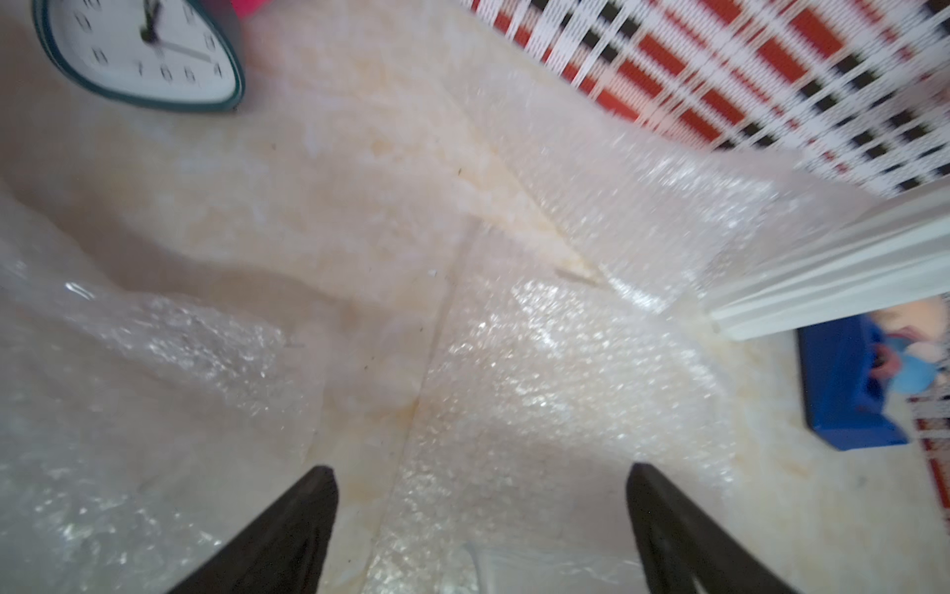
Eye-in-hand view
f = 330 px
TCP correction for the bubble wrap sheet at x=97, y=370 ... left: 146 millimetres, up: 6 millimetres
the bubble wrap sheet at x=97, y=370 distance along gripper axis ... 39 millimetres
